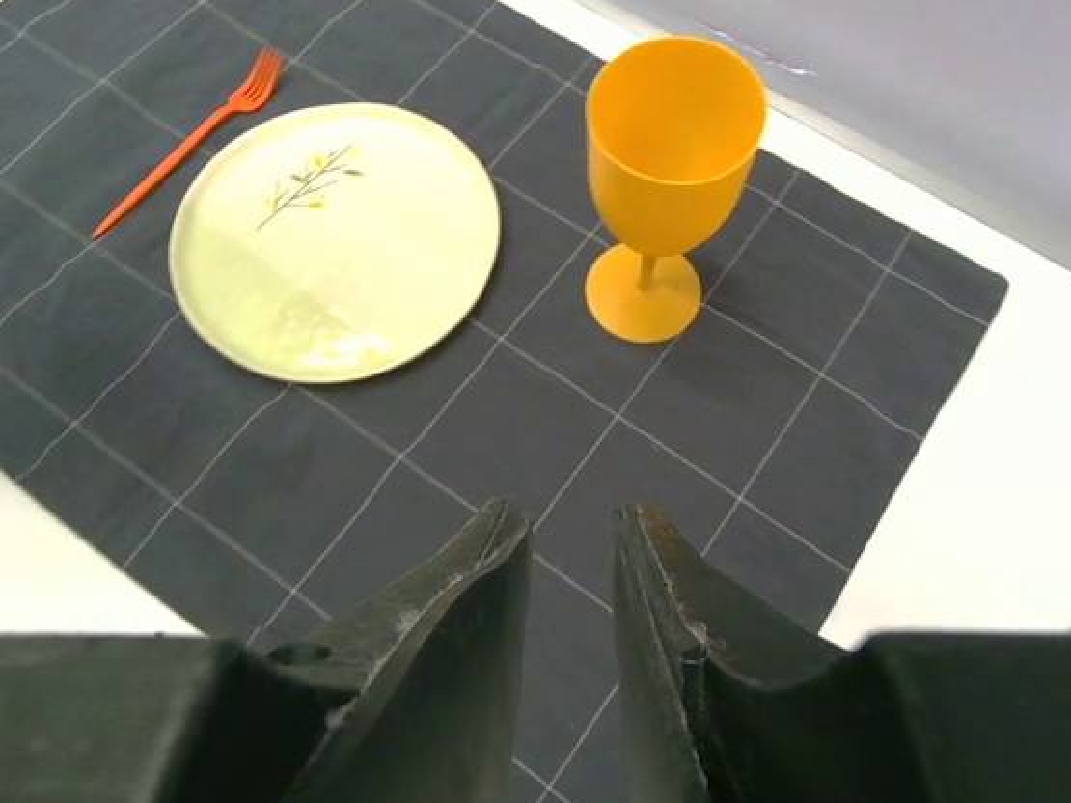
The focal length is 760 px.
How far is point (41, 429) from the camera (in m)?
0.450
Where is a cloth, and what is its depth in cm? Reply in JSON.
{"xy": [778, 408], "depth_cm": 46.4}
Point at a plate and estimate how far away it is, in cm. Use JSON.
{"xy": [338, 242], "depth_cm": 49.2}
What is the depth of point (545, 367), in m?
0.471
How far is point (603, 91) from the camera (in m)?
0.351
